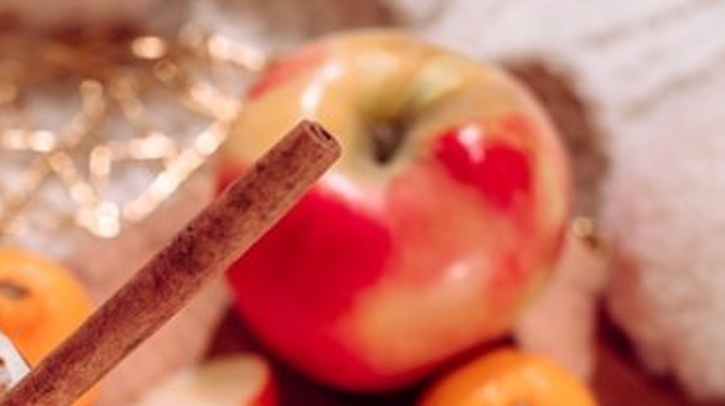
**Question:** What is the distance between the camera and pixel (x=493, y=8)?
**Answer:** 0.759 m

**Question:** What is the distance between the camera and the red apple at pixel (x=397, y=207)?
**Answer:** 0.644 m

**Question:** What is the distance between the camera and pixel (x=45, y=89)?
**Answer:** 0.739 m

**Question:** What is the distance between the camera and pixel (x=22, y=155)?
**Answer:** 0.727 m

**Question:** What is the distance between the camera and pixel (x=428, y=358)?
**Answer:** 0.663 m

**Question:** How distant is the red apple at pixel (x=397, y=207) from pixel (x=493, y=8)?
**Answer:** 0.141 m

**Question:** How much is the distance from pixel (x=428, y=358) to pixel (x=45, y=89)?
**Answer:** 0.138 m

